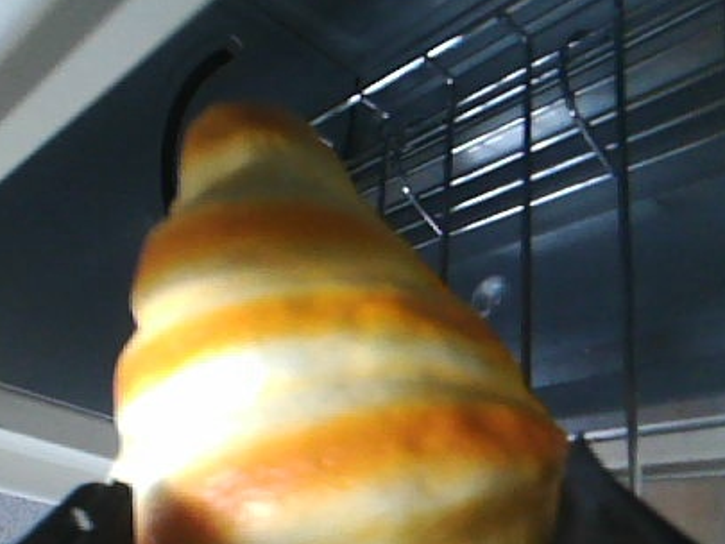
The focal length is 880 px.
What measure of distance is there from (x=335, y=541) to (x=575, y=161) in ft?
0.602

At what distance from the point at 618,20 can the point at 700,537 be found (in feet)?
0.488

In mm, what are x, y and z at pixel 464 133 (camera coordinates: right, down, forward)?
(34, -46, 297)

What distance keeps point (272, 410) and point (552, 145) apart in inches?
7.22

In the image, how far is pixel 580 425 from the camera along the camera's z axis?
0.221m

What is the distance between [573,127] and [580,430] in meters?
0.093

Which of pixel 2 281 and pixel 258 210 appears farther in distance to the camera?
pixel 2 281

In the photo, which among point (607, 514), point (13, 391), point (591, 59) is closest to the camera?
point (607, 514)

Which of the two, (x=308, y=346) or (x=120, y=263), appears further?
(x=120, y=263)

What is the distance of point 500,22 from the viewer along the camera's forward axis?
292 millimetres

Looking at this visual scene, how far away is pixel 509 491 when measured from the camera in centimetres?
11.0

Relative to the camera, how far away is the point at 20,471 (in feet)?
0.826

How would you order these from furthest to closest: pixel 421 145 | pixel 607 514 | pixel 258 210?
1. pixel 421 145
2. pixel 258 210
3. pixel 607 514

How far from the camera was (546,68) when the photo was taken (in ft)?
0.908

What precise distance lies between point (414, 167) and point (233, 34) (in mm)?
82

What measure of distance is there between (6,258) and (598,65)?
18.0 centimetres

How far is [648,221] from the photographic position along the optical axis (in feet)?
0.779

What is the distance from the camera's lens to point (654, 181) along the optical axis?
0.791 feet

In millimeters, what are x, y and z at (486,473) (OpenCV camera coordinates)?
(15, 25, 108)

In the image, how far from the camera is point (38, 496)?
10.15 inches

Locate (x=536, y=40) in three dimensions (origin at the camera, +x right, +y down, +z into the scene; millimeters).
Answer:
(54, -72, 281)

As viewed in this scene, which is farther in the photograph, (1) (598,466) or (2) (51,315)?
(2) (51,315)

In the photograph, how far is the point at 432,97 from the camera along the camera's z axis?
311mm
